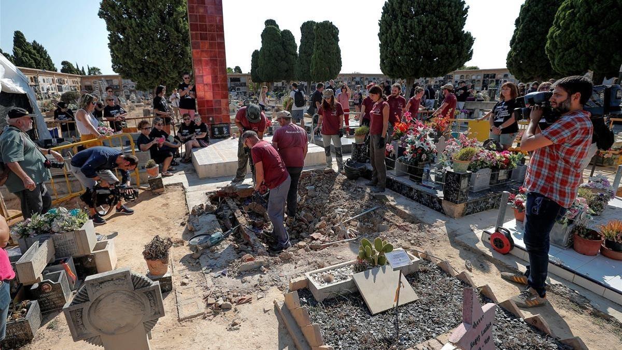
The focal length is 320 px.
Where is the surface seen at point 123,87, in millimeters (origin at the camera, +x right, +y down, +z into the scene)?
(-20390, -9506, 34344)

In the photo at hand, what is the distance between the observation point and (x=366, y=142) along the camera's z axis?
768 cm

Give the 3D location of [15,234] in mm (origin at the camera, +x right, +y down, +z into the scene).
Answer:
(-4351, 877, 4656)

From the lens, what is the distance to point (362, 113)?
837cm

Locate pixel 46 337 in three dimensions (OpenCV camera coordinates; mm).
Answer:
(-2650, 1633, 3176)

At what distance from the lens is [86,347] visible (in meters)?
3.03

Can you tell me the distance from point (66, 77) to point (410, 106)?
1503 inches

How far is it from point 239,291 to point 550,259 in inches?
151

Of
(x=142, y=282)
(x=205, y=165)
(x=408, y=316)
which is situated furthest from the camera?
(x=205, y=165)

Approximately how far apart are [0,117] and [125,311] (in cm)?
1000

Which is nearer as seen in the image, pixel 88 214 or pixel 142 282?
pixel 142 282

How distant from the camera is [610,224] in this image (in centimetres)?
404

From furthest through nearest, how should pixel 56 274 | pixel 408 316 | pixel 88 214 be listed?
1. pixel 88 214
2. pixel 56 274
3. pixel 408 316

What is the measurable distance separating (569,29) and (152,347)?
2024 cm

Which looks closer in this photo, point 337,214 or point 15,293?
point 15,293

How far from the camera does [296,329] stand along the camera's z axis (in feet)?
9.83

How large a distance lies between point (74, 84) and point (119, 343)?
42188 millimetres

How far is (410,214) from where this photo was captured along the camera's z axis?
5547 mm

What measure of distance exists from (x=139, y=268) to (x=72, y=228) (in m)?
0.95

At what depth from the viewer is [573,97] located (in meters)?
2.83

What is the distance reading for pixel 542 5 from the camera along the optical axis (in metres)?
19.0

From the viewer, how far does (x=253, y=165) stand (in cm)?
645
